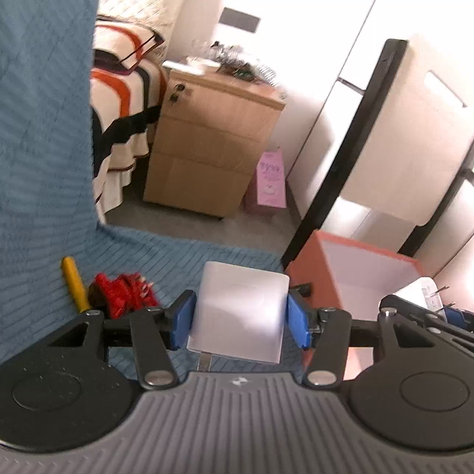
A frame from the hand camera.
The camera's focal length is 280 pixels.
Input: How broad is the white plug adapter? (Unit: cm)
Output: 4.4 centimeters
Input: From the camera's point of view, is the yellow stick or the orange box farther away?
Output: the orange box
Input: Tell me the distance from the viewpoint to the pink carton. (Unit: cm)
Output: 146.8 centimeters
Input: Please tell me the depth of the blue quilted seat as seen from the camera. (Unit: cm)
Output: 23.0 centimeters
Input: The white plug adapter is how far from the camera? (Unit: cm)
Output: 12.7 centimeters
